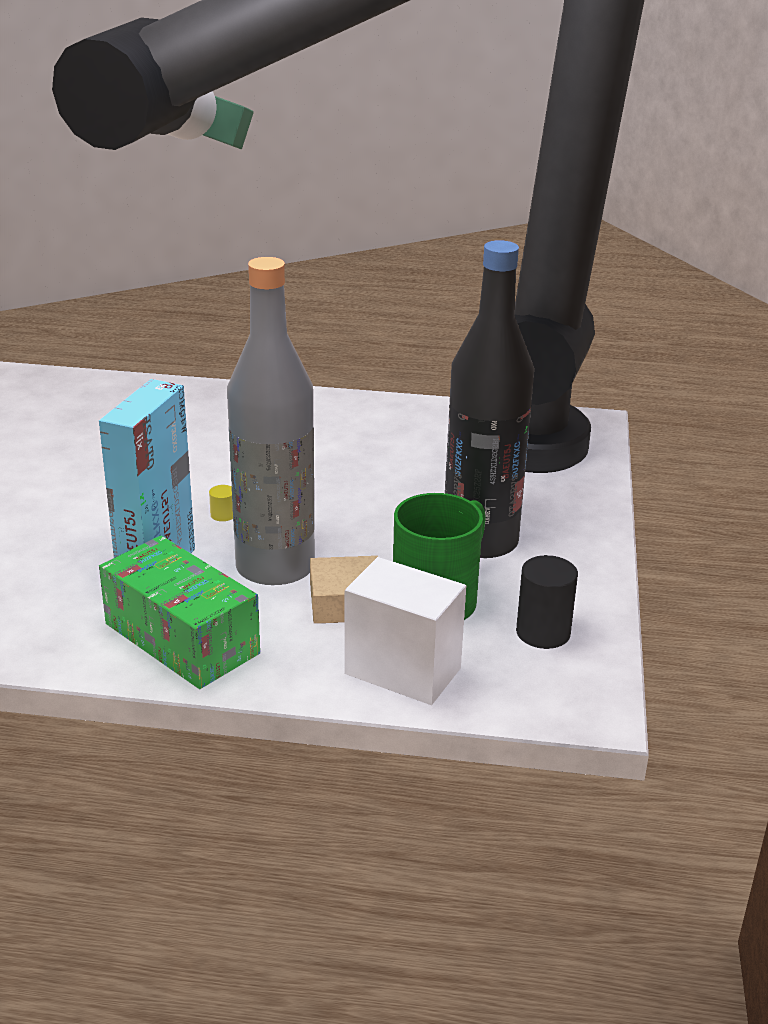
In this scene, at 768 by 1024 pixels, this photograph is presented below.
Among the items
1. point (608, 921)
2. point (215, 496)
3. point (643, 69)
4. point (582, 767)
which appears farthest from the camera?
point (643, 69)

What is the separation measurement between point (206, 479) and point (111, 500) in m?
0.23

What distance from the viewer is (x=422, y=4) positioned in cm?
414.7

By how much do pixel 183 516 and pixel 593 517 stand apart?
416 mm

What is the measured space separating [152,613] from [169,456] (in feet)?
0.52

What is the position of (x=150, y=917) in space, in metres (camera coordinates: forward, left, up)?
(1.979, 0.363, -0.630)

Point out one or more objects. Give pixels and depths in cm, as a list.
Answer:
- cylinder (221,503): 127.0 cm
- box (181,610): 104.4 cm

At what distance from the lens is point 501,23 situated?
431.6 cm

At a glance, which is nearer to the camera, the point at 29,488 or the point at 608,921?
the point at 29,488

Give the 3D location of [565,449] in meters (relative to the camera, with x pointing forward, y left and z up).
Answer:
(1.364, -0.194, 0.067)

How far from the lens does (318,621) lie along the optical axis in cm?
113.7

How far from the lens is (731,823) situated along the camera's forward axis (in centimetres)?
217.4

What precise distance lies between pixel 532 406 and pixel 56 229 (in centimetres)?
292.4

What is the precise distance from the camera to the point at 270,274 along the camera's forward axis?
1.05 meters

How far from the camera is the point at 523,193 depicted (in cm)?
469.5

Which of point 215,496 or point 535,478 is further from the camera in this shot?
point 535,478

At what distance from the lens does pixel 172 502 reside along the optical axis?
1.17 m

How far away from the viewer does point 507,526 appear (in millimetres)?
1223
